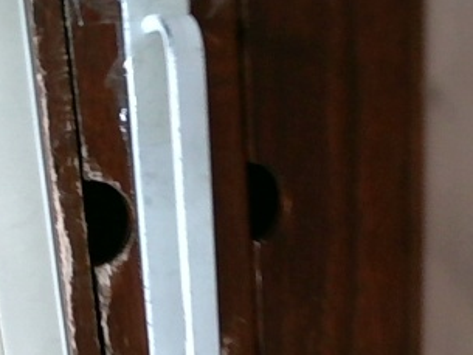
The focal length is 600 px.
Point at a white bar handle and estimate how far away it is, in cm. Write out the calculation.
Location: (179, 199)
Opposite edges: (135, 192), (211, 186)
Apparent size = √((211 − 135)² + (192 − 186)²) = 76 px
Physical size ≈ 3.4 cm
Depth = focal length × physical size / apparent size = 600 × 3.4 / 76 = 26.8 cm
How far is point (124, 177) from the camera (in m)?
0.27
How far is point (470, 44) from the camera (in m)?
0.30
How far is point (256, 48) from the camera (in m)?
0.29
